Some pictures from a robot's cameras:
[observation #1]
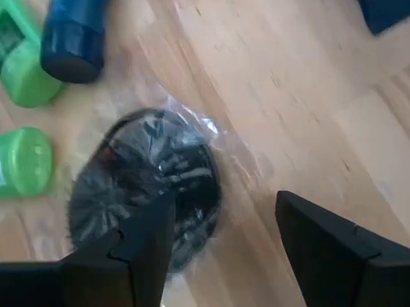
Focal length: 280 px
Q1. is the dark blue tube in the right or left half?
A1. Left.

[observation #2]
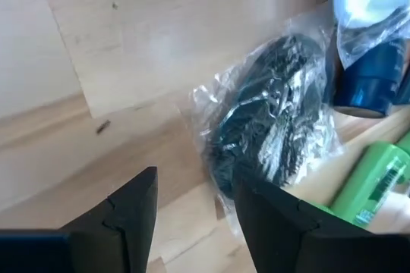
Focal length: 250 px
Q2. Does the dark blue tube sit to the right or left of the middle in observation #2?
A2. Right.

